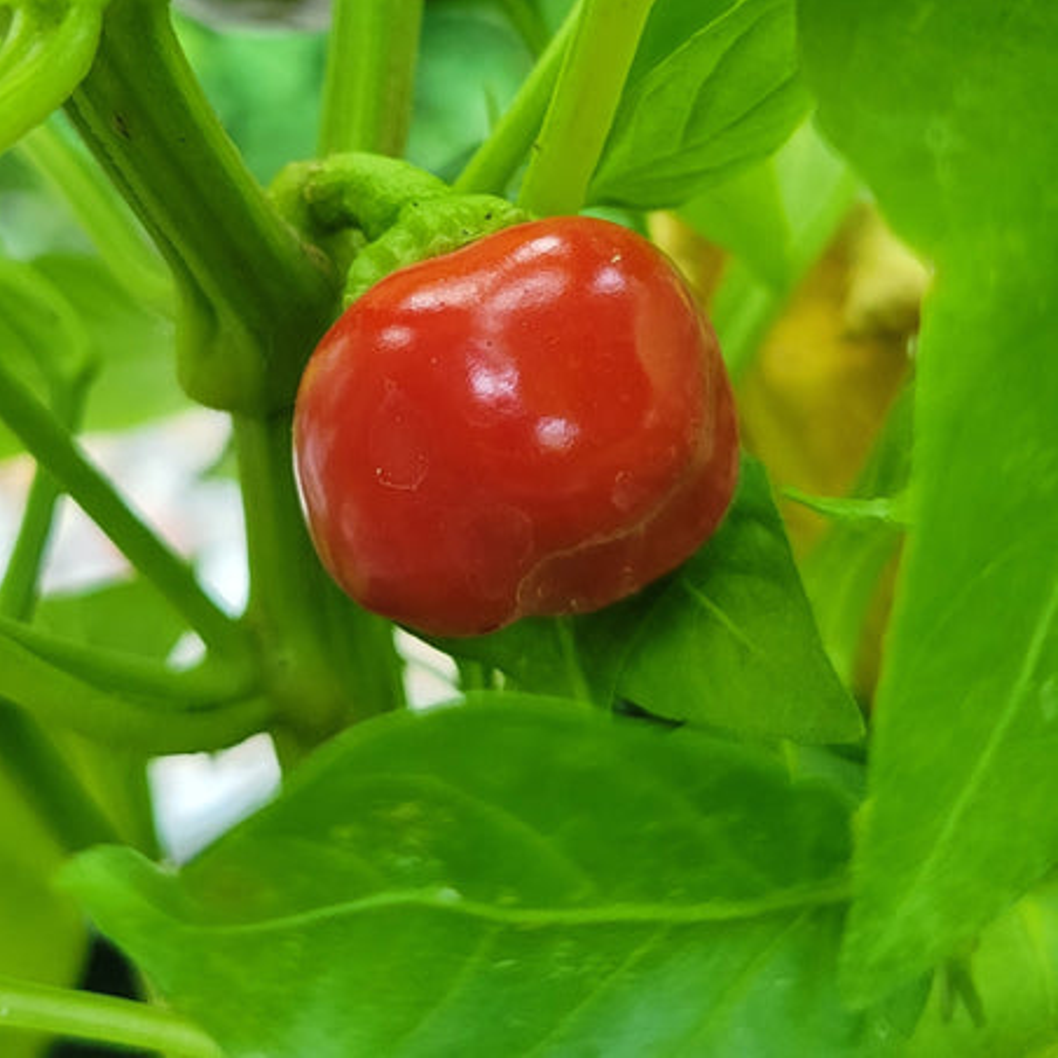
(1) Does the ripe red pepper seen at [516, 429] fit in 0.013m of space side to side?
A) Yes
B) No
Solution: B
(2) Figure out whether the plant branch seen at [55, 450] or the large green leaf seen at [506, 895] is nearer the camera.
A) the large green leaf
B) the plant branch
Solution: A
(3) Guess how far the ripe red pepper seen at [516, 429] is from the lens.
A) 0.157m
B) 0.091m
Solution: A
